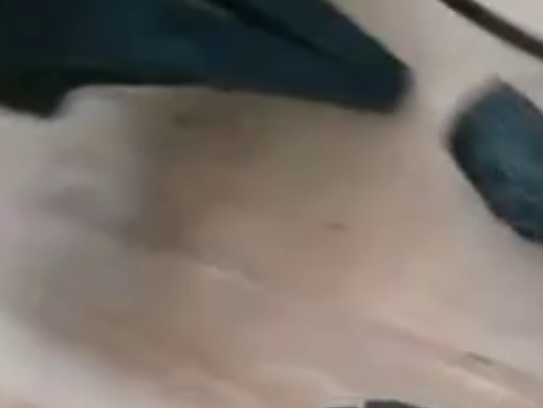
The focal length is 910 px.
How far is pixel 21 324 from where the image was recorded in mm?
225

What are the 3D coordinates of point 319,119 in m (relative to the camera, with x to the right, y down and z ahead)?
(0.010, -0.018, 0.197)

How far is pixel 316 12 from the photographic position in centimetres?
18.6

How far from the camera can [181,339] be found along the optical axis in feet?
0.66

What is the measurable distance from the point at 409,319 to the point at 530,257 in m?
0.03

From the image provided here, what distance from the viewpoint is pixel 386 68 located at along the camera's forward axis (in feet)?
0.61

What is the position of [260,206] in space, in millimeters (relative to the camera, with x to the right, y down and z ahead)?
(-2, 1, 199)

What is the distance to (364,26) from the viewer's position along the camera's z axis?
19.8cm

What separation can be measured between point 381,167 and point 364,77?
1.9 cm

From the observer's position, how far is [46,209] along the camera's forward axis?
0.23m

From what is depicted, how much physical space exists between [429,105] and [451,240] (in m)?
0.03

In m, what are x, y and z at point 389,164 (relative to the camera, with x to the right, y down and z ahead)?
(0.024, -0.008, 0.186)

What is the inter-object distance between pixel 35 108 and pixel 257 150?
49mm

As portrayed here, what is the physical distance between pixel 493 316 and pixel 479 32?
58 millimetres

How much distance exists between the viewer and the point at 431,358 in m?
0.17

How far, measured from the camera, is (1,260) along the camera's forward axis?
0.767 ft

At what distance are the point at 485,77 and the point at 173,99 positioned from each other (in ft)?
0.25

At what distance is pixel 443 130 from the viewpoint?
0.596 feet
